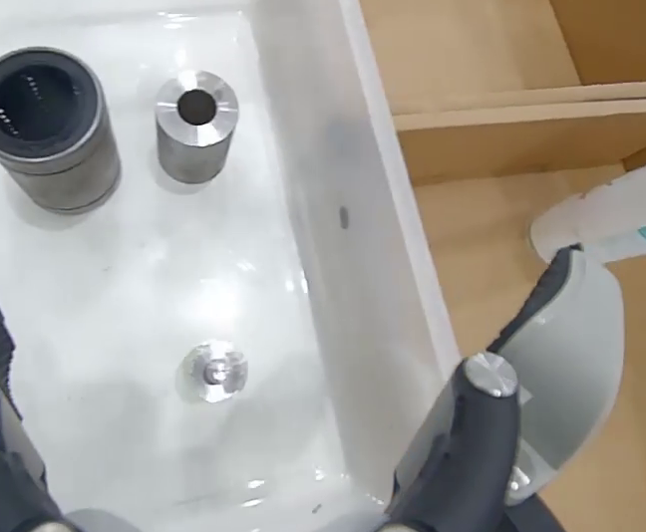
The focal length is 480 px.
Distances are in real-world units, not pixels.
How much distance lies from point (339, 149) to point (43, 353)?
0.555 ft

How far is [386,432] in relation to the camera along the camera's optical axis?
0.684 ft

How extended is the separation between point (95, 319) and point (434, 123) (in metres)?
0.186

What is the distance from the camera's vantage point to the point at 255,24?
275 millimetres

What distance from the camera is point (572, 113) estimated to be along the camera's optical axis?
0.790ft

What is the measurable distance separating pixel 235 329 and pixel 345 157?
0.345ft

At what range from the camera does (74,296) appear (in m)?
0.224

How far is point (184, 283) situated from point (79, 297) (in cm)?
5.3

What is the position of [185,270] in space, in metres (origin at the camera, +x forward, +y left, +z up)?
(0.243, 0.073, -0.003)

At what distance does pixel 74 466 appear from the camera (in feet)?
0.695

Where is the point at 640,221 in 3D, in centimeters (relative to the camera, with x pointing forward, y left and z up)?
(23.1, -14.1, 2.0)

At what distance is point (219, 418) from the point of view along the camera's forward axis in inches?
9.29

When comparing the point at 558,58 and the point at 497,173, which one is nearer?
the point at 497,173

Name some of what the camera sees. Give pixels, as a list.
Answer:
- bearing [45, 124]

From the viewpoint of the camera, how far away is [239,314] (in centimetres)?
24.7

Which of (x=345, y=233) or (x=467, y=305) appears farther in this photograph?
(x=467, y=305)

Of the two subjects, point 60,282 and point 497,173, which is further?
point 497,173

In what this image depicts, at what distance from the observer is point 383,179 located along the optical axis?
0.579 feet
